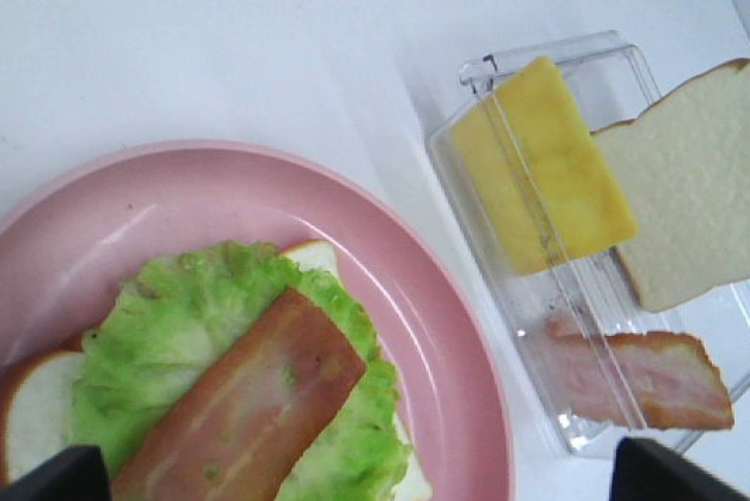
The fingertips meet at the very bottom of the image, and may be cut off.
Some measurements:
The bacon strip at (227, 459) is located 10.1 cm from the end effector's fingertips.
